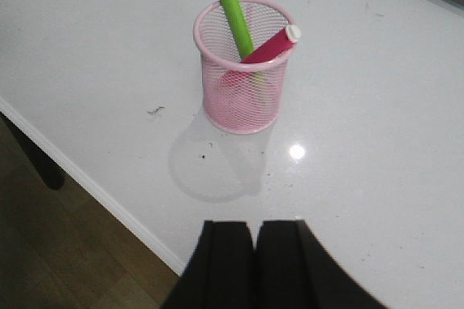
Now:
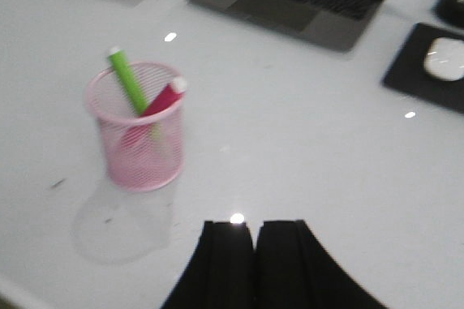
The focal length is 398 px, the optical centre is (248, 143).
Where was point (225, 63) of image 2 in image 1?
[331, 5]
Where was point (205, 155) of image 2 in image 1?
[300, 106]
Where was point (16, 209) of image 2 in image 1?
[118, 130]
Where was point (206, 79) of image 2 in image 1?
[309, 21]
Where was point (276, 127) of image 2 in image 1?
[378, 87]
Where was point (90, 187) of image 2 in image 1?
[186, 120]
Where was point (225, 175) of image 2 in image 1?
[318, 131]
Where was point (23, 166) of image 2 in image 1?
[126, 88]
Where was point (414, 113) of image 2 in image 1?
out of view
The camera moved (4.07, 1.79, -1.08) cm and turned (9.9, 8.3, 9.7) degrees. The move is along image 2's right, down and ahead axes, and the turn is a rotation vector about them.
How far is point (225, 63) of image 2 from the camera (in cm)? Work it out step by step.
Same point in image 1: (331, 5)
Lens distortion: small
Without the rotation = (331, 5) rotated by (-9.9, -8.3, -9.7) degrees = (253, 73)
Shift in x = 253 − 225 = 28 px
Pixels from centre = 253 − 248 = 5 px
Depth = (focal length × move right − pixels from centre × move ahead) / shift = (398 × 4.07 − 5 × (-1.08)) / 28 = (1619.86 − (-5.4)) / 28 = 1625.26 / 28 = 58.0 cm
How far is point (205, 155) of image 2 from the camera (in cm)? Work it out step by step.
Same point in image 1: (300, 106)
Lens distortion: small
Without the rotation = (300, 106) rotated by (-9.9, -8.3, -9.7) degrees = (241, 171)
Shift in x = 241 − 205 = 36 px
Pixels from centre = 241 − 248 = -7 px
Depth = (focal length × move right − pixels from centre × move ahead) / shift = (398 × 4.07 − (-7) × (-1.08)) / 36 = (1619.86 − 7.56) / 36 = 1612.3 / 36 = 44.8 cm
